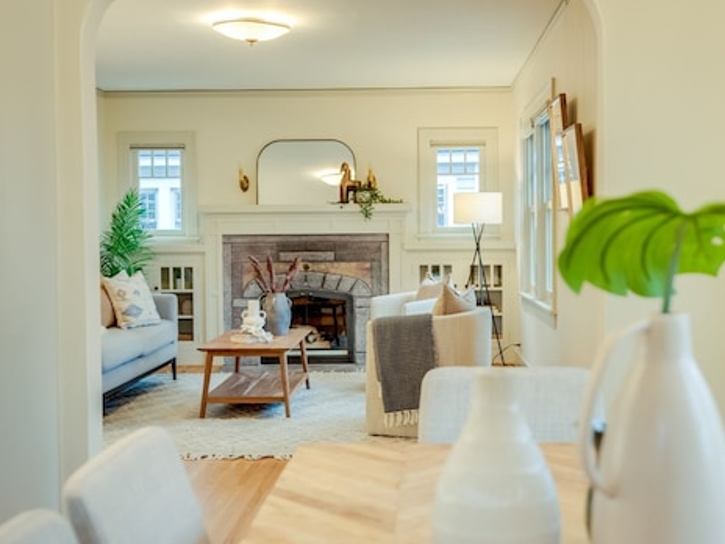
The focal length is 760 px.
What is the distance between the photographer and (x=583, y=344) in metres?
3.86

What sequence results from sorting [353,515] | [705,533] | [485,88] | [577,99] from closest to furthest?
1. [705,533]
2. [353,515]
3. [577,99]
4. [485,88]

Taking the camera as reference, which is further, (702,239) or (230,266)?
(230,266)

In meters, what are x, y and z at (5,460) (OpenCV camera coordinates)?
(-1.04, 0.55, 2.28)

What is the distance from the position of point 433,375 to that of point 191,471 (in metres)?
2.54

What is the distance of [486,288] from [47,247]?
490 cm

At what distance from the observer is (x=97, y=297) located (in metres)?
2.71

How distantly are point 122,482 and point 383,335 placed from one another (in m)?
3.29

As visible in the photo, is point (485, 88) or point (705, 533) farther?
point (485, 88)

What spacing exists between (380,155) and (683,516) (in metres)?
6.38

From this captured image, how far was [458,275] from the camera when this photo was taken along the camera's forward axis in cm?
700

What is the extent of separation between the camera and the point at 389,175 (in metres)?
7.02

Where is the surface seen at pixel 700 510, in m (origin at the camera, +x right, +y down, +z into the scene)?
(0.36, 0.25, 0.79)

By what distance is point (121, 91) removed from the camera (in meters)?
7.11

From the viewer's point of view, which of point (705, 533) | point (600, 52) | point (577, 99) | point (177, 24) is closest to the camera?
point (705, 533)

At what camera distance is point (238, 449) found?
4.31m

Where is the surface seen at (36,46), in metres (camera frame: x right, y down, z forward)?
(-1.04, -0.72, 2.46)

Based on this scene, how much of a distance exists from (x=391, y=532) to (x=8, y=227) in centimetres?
168

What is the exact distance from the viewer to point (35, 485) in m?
2.46

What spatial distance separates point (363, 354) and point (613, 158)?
4735 millimetres

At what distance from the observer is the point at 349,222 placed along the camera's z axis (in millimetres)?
6943

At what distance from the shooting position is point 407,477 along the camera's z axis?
1.39 m

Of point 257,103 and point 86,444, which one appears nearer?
point 86,444
